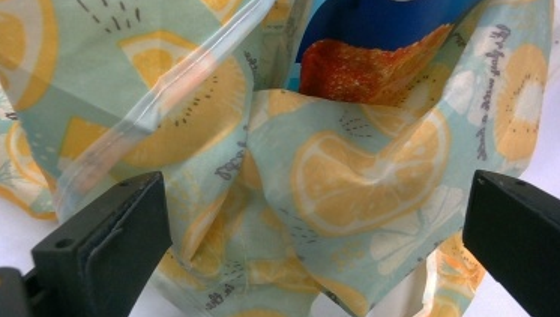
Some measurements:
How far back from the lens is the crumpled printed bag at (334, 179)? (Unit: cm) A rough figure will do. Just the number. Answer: 9
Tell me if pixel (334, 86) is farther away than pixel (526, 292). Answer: Yes
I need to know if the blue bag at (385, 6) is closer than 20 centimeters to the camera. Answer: Yes
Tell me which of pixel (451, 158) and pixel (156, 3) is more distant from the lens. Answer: pixel (451, 158)
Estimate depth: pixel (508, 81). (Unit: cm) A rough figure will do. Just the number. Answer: 11
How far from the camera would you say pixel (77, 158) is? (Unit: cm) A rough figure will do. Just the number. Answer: 8
